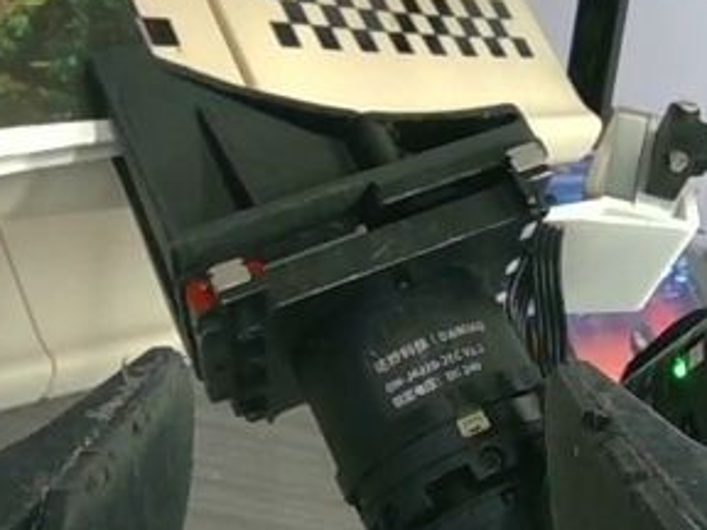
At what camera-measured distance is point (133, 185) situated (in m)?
0.284

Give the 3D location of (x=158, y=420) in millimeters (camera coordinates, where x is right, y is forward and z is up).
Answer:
(-23, 125, -18)

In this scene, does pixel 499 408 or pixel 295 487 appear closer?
pixel 499 408

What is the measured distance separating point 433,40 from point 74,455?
1.356 ft

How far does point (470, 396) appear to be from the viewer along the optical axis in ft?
0.810

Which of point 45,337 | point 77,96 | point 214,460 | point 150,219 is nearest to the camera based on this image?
point 150,219

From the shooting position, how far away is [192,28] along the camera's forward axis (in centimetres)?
38.6

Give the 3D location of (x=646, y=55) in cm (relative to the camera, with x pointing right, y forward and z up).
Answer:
(24.6, 87.9, 17.6)

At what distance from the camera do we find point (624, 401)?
0.119 metres

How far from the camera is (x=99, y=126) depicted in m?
0.291

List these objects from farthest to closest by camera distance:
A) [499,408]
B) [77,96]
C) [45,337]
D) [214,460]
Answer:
[214,460], [45,337], [77,96], [499,408]

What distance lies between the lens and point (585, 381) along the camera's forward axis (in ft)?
0.417

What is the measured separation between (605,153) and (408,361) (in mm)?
94

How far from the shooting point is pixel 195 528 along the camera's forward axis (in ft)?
1.831

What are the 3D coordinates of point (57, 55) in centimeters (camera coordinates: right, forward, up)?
(-8.2, 29.7, 5.9)

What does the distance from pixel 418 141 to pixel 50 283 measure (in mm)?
316

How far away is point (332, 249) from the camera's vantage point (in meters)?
0.253

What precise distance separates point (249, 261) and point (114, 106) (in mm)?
62

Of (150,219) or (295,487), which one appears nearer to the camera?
(150,219)

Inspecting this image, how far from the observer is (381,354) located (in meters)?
0.253

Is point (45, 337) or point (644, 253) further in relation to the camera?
point (45, 337)

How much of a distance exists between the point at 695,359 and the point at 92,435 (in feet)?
0.390

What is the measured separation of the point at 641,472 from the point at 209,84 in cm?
21.7
